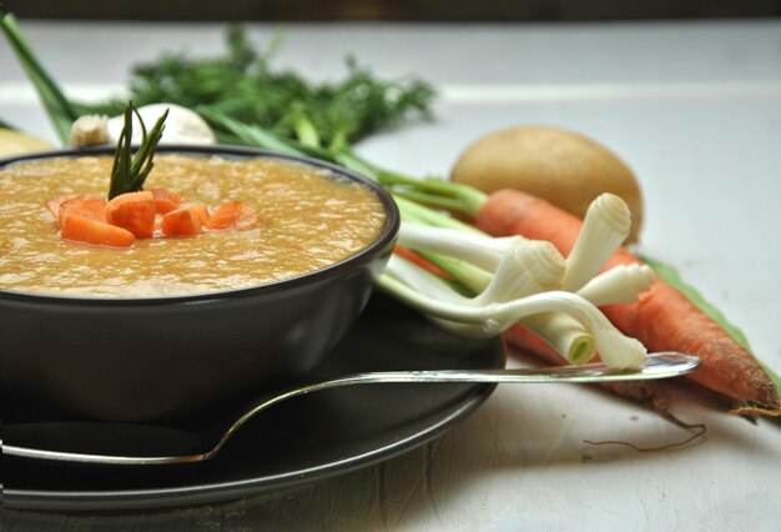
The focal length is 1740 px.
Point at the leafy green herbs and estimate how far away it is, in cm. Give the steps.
Pixel: (280, 95)
Opposite edges: (92, 108), (429, 113)
Apparent size = sqrt((429 - 92)^2 + (113 - 108)^2) = 337 px
Actual size ≈ 19.2 cm
Depth = focal length * actual size / apparent size = 1740 * 19.2 / 337 = 99.1 cm
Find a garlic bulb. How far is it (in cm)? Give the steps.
Pixel: (150, 114)
Opposite edges: (71, 130), (207, 125)
Apparent size = sqrt((207 - 71)^2 + (130 - 125)^2) = 136 px
Actual size ≈ 5.9 cm
Depth = focal length * actual size / apparent size = 1740 * 5.9 / 136 = 75.5 cm
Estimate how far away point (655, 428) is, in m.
0.626
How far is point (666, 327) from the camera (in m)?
0.658
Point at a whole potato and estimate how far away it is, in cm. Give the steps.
Pixel: (550, 169)
Opposite edges: (465, 151), (640, 191)
Apparent size = sqrt((640 - 465)^2 + (191 - 151)^2) = 180 px
Actual size ≈ 8.1 cm
Depth = focal length * actual size / apparent size = 1740 * 8.1 / 180 = 78.3 cm
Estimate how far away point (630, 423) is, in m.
0.629
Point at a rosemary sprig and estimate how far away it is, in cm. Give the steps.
Pixel: (137, 162)
Opposite edges: (110, 199), (166, 109)
Apparent size = sqrt((166 - 110)^2 + (199 - 109)^2) = 106 px
Actual size ≈ 3.7 cm
Depth = focal length * actual size / apparent size = 1740 * 3.7 / 106 = 60.7 cm
